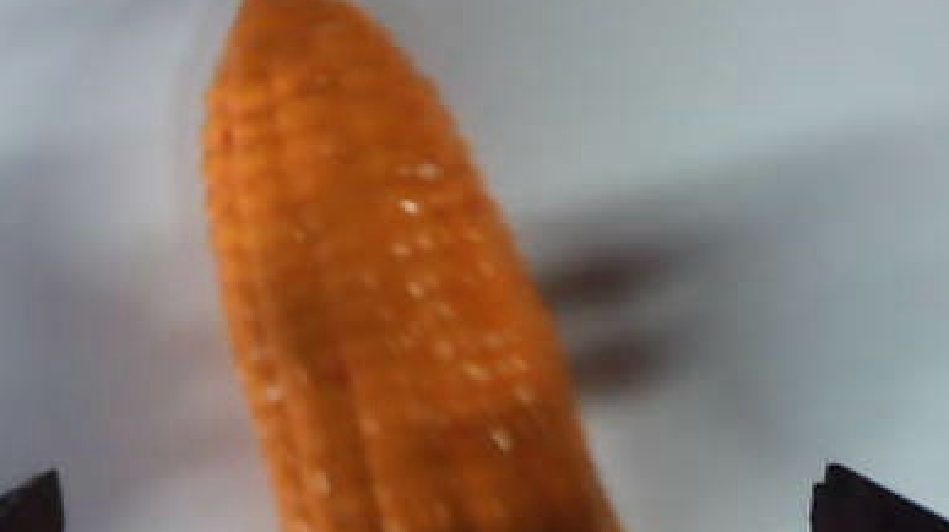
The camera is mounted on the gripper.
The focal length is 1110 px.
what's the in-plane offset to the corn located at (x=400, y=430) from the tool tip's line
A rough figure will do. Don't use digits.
zero centimetres left / one centimetre up

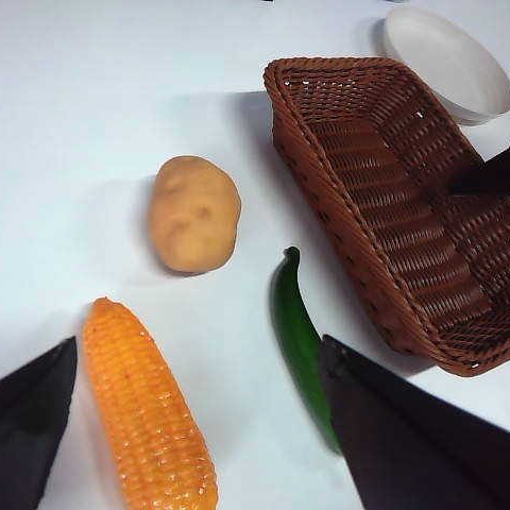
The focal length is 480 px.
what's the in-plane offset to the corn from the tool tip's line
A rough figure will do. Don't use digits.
two centimetres left / eight centimetres down

